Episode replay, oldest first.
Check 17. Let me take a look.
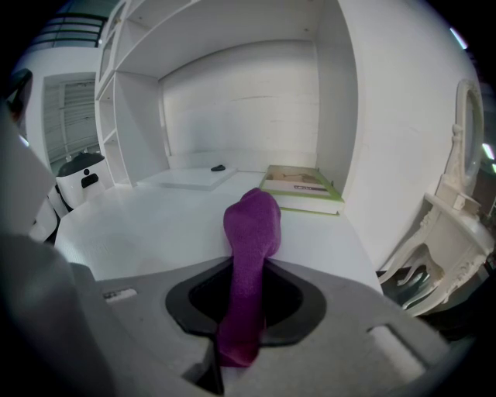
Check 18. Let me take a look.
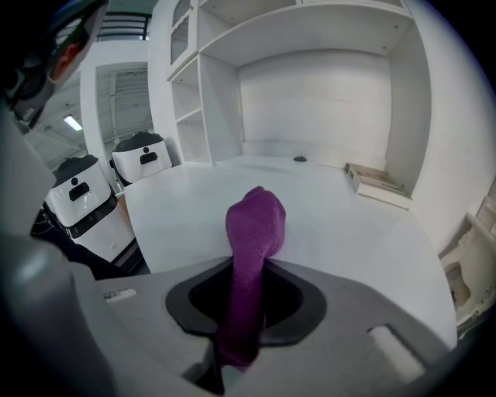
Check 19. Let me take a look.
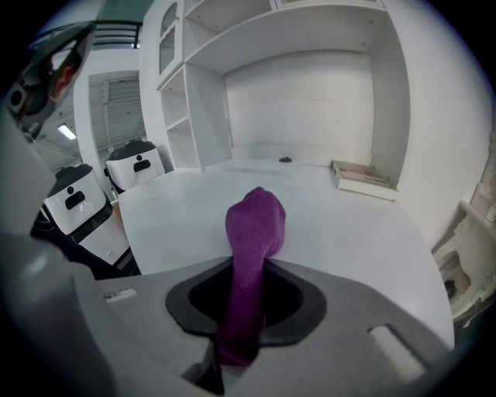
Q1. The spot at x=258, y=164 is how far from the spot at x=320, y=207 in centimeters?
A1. 33

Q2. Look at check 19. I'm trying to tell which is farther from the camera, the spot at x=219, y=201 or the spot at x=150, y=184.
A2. spot at x=150, y=184

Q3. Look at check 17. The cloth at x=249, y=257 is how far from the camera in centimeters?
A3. 8

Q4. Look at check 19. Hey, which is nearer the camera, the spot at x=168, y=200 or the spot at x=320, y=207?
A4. spot at x=320, y=207

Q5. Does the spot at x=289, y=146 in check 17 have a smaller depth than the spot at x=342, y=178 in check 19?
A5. no

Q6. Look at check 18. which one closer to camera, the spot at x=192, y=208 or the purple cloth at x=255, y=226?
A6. purple cloth at x=255, y=226

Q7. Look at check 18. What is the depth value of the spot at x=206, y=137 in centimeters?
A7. 43

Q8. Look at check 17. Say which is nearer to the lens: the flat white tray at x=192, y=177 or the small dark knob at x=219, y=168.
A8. flat white tray

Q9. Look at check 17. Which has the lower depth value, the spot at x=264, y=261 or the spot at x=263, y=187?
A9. spot at x=264, y=261

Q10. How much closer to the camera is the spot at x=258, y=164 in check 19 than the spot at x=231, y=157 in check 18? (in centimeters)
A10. 11

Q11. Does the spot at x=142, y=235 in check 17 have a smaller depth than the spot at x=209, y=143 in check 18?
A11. yes

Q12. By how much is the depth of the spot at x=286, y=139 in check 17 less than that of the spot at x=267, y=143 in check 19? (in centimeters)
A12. 16

